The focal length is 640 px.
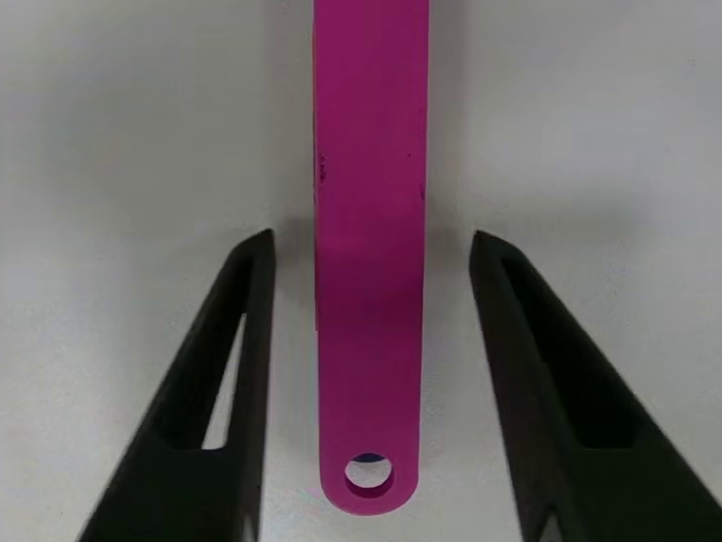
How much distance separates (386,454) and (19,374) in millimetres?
74

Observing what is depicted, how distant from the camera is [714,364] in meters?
0.13

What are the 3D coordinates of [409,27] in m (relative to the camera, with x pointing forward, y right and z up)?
(0.108, 0.008, 0.041)

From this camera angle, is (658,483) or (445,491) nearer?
(658,483)

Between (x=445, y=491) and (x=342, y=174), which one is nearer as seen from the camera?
(x=342, y=174)

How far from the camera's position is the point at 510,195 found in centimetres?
12.3

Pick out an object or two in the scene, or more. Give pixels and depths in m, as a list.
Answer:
- pink strip (369, 218): 0.115 m

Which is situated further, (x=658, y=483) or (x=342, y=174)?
(x=342, y=174)

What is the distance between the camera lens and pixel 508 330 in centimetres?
11.4

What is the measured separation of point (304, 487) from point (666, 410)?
3.00 inches

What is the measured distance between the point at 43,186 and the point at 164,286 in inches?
1.13

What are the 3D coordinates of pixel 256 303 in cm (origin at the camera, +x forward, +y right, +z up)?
(11.7, -1.9, -0.6)

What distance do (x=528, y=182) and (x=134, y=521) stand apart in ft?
0.29

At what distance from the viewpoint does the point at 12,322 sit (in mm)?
120

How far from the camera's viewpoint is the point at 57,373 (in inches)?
4.82

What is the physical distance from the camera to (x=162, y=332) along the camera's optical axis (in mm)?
123

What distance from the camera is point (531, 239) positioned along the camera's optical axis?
125mm

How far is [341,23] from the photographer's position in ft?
0.35
